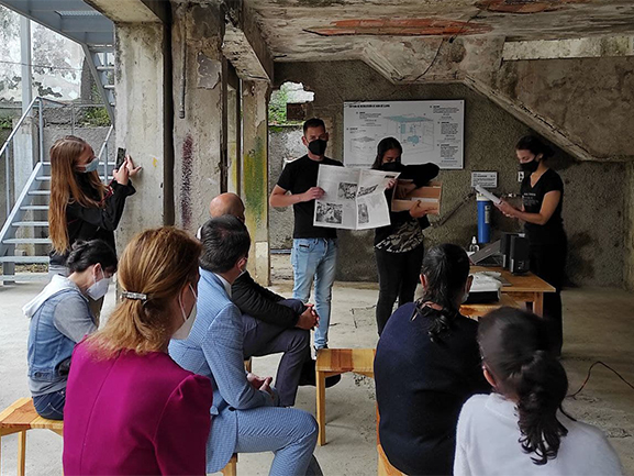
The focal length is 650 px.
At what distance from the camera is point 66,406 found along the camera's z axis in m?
1.48

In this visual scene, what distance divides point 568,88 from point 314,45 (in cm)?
256

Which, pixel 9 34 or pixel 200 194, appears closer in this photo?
pixel 200 194

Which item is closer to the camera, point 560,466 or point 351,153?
point 560,466

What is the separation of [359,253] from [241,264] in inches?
218

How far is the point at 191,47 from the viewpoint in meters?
3.86

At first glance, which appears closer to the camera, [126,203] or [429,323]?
[429,323]

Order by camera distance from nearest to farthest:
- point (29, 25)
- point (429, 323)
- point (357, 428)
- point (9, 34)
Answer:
point (429, 323)
point (357, 428)
point (29, 25)
point (9, 34)

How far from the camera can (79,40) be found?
277 inches

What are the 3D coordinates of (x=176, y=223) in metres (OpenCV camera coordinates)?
(-0.86, -0.09, 3.97)

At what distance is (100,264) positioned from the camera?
264 cm

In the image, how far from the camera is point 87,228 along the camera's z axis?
346 cm

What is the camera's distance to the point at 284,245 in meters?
11.4

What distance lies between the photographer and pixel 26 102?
34.2ft

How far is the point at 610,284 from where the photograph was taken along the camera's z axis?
7.77 metres

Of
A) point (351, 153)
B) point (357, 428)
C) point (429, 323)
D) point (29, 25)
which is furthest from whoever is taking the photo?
point (29, 25)

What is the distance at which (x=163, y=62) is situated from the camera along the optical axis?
3.79m

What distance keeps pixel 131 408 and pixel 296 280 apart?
2980mm

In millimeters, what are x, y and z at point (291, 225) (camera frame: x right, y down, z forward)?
(-440, -211, 11282)

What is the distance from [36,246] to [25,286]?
3.23 m

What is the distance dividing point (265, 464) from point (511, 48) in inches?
251

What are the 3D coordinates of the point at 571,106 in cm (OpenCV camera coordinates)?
(252, -130, 639)

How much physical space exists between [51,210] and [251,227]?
14.6ft
